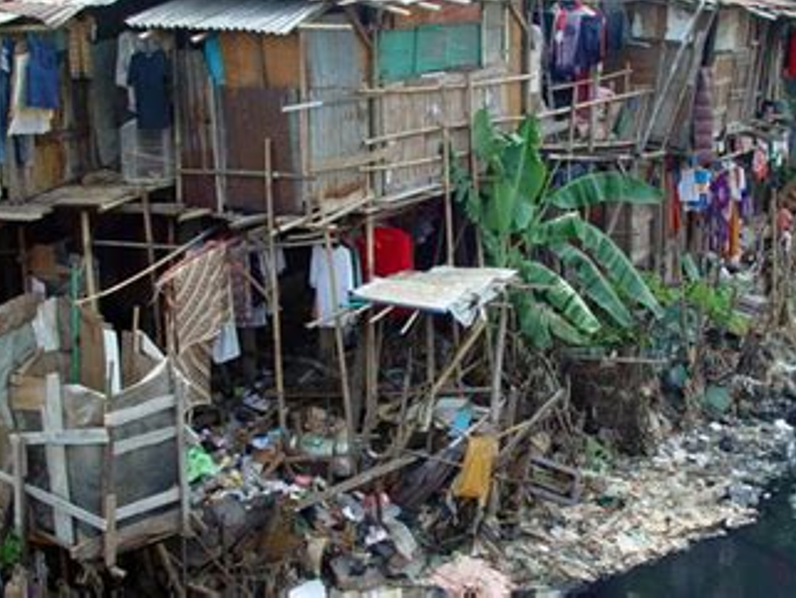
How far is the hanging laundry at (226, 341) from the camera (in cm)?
1107.0
